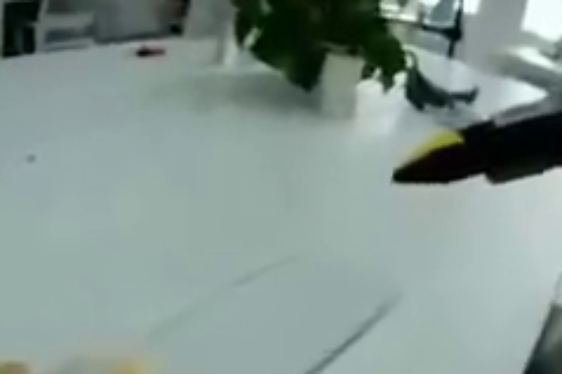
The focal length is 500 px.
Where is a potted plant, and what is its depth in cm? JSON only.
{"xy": [313, 24], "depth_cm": 83.5}
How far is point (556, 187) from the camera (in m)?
0.818
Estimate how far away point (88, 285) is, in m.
0.378
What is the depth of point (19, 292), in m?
0.349
